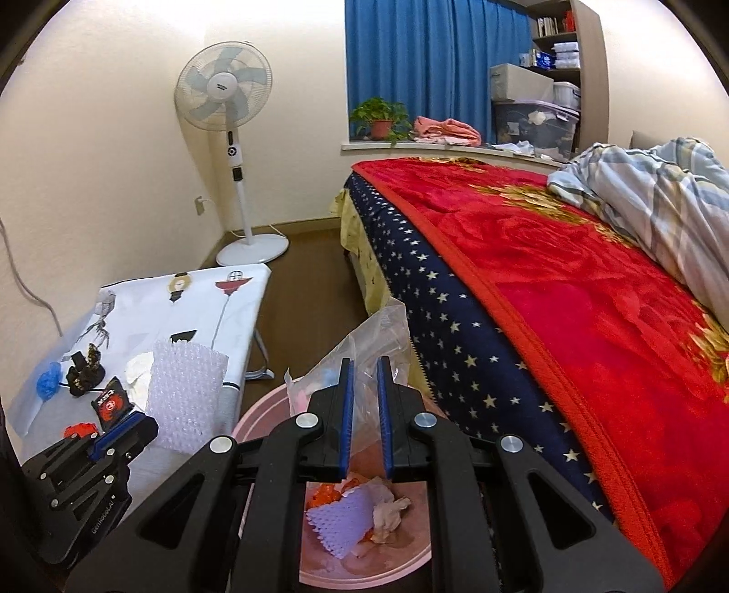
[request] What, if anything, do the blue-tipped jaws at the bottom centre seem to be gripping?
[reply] Nothing, they look open
[request] What's the straight distance from the crumpled tissue at (x=387, y=507) over to pixel (x=323, y=86)? (Unit: millimeters)
[reply] approx. 1659 mm
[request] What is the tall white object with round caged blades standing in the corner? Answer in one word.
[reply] Fan
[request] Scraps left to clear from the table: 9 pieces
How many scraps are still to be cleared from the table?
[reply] There are 9 pieces still to be cleared.
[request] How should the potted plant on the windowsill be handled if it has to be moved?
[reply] Hold it by the pot and keep it upright so the leaves aren't damaged and no soil spills.
[request] How far into the scene is pixel (x=212, y=90), counting from the camera? (Unit: millimeters)
[reply] approx. 774 mm
[request] Pixel (x=372, y=348) is how far from the camera? (Unit: millimeters)
[reply] approx. 127 mm
